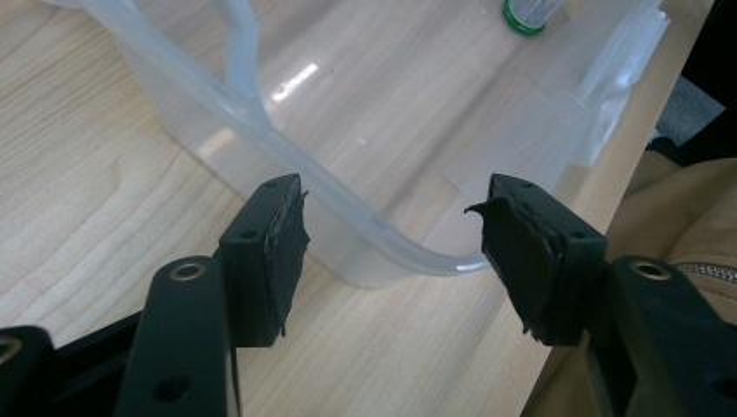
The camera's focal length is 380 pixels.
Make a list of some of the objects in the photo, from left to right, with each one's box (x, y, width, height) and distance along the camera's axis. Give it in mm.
1. clear plastic bin: [52, 0, 615, 287]; 247 mm
2. clear plastic bag: [448, 0, 219, 196]; 296 mm
3. green bottle cap: [502, 0, 44, 36]; 297 mm

